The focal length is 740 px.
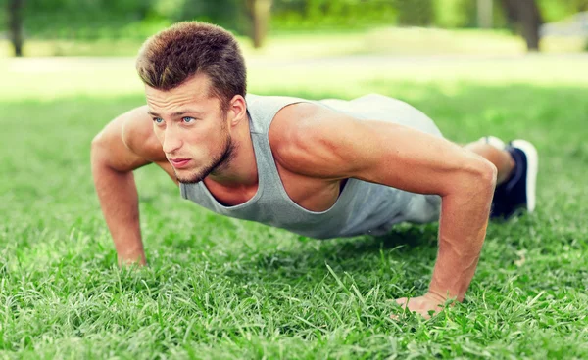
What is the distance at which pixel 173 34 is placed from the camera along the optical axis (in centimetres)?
299

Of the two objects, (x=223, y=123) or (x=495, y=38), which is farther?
(x=495, y=38)

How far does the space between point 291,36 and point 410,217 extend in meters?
39.3

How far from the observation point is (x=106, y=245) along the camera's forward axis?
13.6 ft

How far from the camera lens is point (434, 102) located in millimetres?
10680

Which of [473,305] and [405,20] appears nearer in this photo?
[473,305]

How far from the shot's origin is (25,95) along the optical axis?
13312mm

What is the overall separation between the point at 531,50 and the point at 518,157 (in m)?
22.6

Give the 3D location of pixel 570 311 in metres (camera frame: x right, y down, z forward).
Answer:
(1.11, 0.53, 2.98)

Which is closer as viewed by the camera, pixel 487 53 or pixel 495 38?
pixel 487 53

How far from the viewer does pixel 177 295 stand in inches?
125

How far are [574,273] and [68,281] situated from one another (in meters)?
2.39

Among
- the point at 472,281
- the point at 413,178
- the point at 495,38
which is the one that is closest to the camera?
the point at 413,178

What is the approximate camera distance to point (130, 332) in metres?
2.73

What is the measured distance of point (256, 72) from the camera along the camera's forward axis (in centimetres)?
1684

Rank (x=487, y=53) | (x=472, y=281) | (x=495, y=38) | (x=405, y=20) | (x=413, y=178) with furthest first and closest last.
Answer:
(x=405, y=20) > (x=495, y=38) > (x=487, y=53) > (x=472, y=281) > (x=413, y=178)

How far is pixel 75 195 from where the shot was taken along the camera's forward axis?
5855mm

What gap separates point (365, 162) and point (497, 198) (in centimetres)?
197

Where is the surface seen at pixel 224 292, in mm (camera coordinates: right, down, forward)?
(-300, 487, 3221)

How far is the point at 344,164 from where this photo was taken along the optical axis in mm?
2965

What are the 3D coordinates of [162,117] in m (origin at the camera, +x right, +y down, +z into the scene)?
(-0.52, -0.25, 2.95)

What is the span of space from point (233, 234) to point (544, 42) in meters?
30.7

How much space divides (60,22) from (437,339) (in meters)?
32.2
